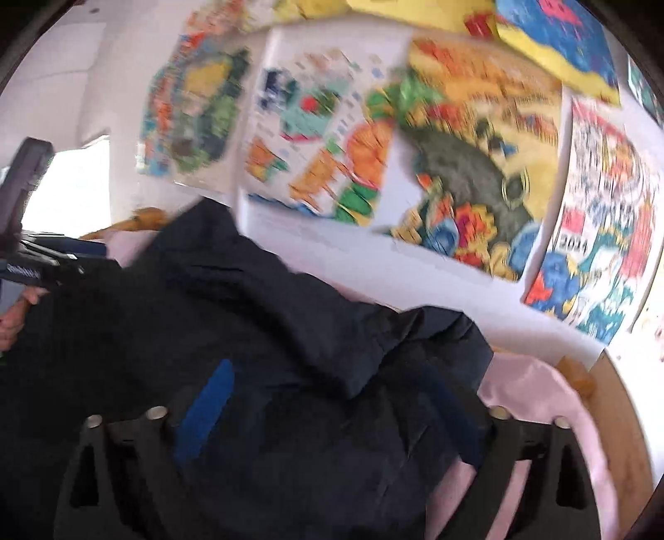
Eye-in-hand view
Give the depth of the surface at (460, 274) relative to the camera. Around 36.6 cm.
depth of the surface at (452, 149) Around 29.4 cm.
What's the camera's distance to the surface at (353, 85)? Around 31.2 cm.
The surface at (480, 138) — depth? Around 26.7 cm.
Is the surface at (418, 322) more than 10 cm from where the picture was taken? Yep.
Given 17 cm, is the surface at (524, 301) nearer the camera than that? Nope.
